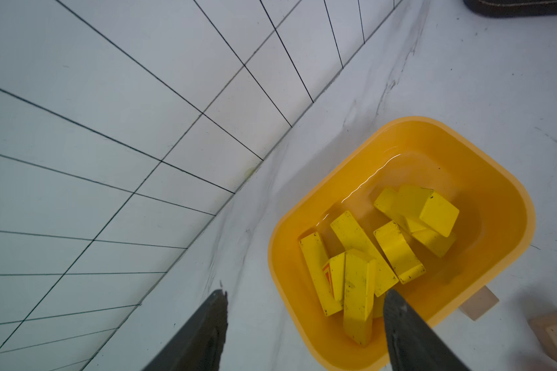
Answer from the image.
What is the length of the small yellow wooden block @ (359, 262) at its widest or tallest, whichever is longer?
Around 0.092 m, longest side.
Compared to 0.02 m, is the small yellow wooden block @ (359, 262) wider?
Yes
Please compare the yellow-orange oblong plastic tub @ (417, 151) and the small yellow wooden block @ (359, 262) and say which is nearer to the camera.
Should be the small yellow wooden block.
